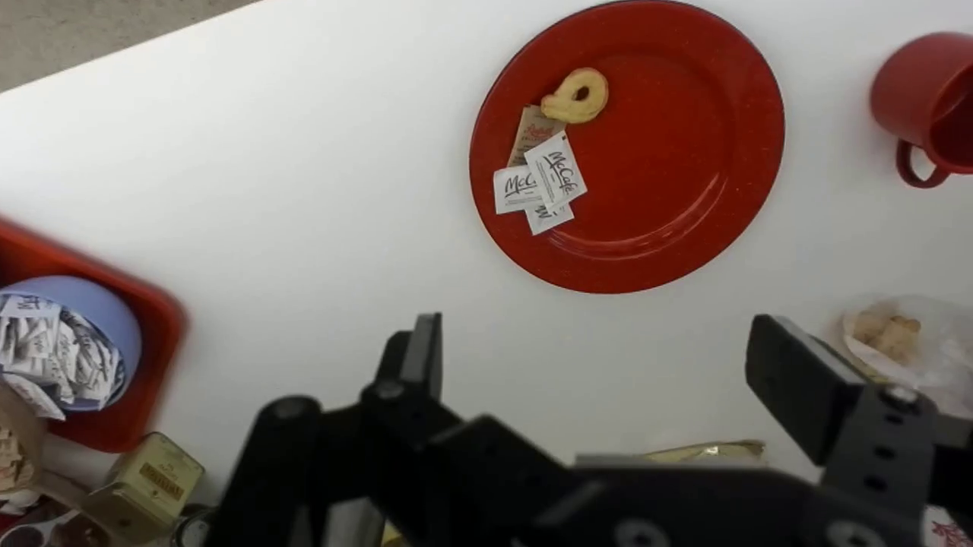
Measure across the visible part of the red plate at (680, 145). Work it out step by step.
Actual size: about 25.8 cm
Edges: (470, 146), (782, 146)
Size in the image = 782 - 470 = 312 px
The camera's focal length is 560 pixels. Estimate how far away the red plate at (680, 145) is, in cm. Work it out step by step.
Distance = focal length * actual size / size in the image = 560 * 25.8 / 312 = 46.3 cm
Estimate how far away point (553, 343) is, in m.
0.601
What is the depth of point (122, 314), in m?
0.558
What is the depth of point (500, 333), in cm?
59.6
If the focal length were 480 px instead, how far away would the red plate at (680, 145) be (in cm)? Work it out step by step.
Distance = focal length * actual size / size in the image = 480 * 25.8 / 312 = 39.7 cm
